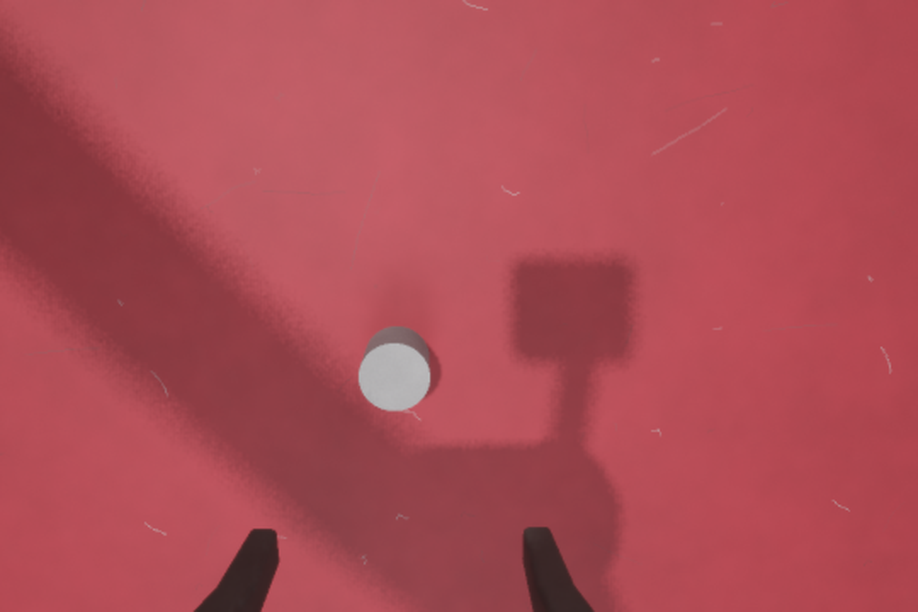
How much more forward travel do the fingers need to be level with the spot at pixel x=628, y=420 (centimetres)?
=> Roughly 12.3 cm.
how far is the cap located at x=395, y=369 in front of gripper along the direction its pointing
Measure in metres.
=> Roughly 0.096 m.
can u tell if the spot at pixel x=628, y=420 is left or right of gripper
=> Right.
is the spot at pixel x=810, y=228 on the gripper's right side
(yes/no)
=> Yes.
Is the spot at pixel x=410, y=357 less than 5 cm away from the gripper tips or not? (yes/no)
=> No.
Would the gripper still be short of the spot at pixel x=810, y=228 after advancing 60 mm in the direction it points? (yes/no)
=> Yes.
